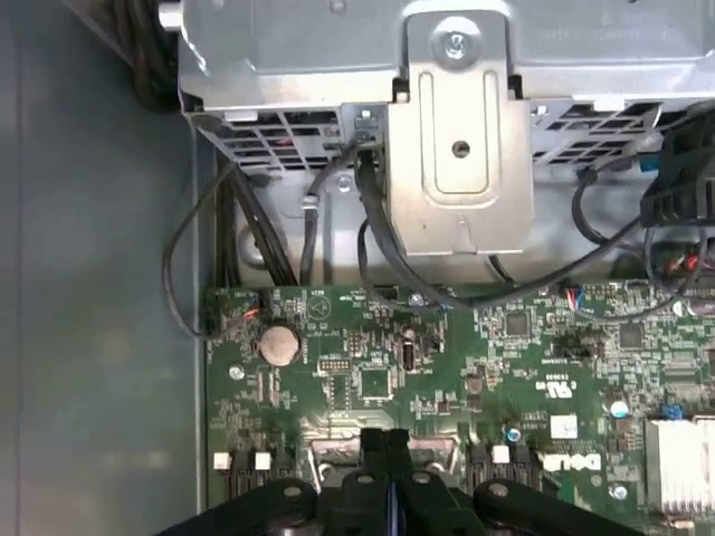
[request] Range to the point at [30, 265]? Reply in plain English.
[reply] It's 112 millimeters away.
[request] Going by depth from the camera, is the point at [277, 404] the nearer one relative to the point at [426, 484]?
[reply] no
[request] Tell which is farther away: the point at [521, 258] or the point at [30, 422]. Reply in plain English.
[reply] Farther: the point at [521, 258]
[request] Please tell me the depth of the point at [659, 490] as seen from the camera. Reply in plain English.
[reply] Close to 215 millimeters.
